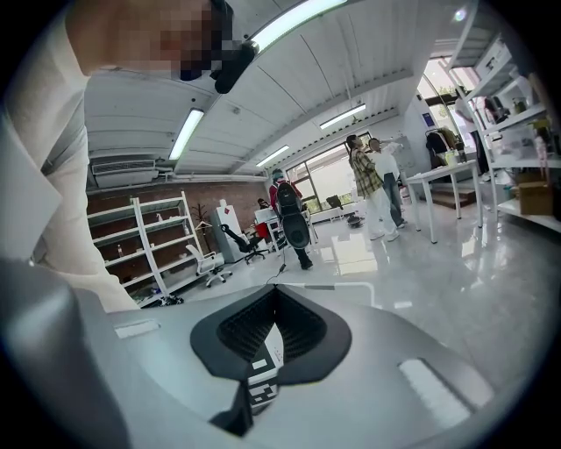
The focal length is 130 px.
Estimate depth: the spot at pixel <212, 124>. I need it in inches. around 81.1in
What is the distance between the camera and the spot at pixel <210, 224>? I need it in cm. around 353.0cm
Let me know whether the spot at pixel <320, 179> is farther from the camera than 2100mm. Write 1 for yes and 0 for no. 1
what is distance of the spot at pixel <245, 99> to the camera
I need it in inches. around 69.6in
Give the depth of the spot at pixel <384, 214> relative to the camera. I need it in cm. around 156.1cm
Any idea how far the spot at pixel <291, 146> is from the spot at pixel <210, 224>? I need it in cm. around 350.3cm
